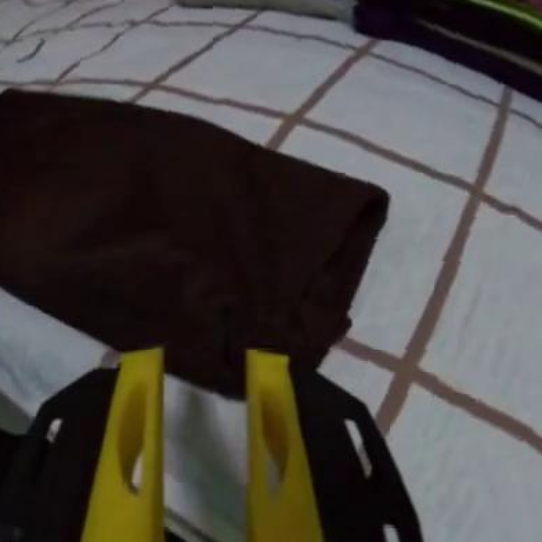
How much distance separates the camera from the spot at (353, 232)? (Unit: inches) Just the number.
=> 16
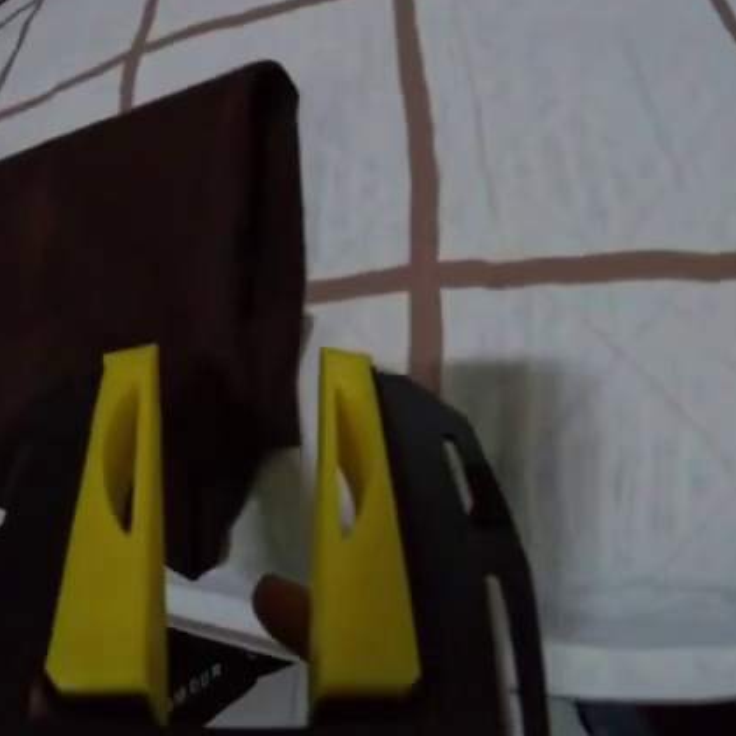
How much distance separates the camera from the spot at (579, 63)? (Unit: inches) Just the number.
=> 11
